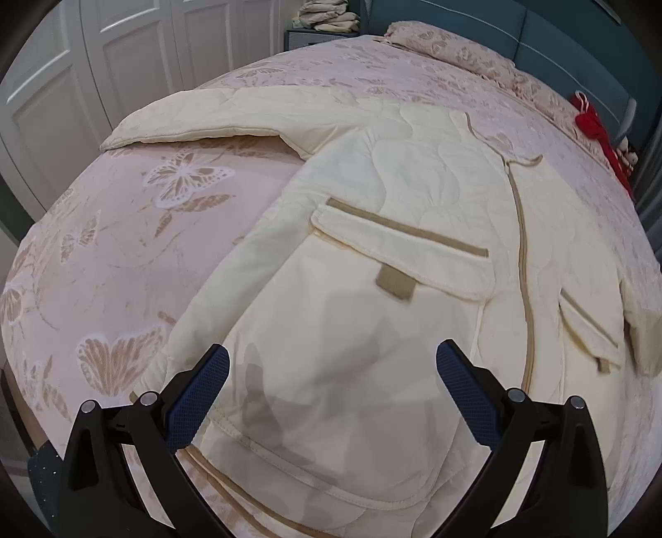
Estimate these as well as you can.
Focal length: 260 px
**Question:** Point (214, 327) vs point (221, 95), which is nearer the lens? Tell me briefly.
**Answer:** The nearer to the camera, of point (214, 327) and point (221, 95), is point (214, 327).

**Question:** What is the direct line distance between point (214, 177) and point (542, 205)? Tell me briefly.
**Answer:** The distance of point (214, 177) from point (542, 205) is about 47.0 centimeters.

**Question:** Looking at this photo, what's the depth of point (214, 177)? Tell me briefly.
**Answer:** Along the camera's viewing axis, point (214, 177) is 24.5 centimeters out.

**Question:** How much distance lies between point (345, 338) and point (281, 426), point to point? Tell me briefly.
**Answer:** The direct distance between point (345, 338) and point (281, 426) works out to 6.7 centimeters.

**Question:** From the viewpoint of this shot, is point (542, 205) under 60 centimeters away?
**Answer:** yes

**Question:** What's the distance from my viewpoint to point (281, 426)? Tell me briefly.
**Answer:** Point (281, 426) sits 12.4 centimeters from the camera.

**Question:** What distance is there between point (221, 95) and point (214, 327)? Tell me briefly.
**Answer:** Measured in 3D, the distance from point (221, 95) to point (214, 327) is 38.9 centimeters.

**Question:** is point (235, 428) further away than 6.5 centimeters from cam
**Answer:** yes

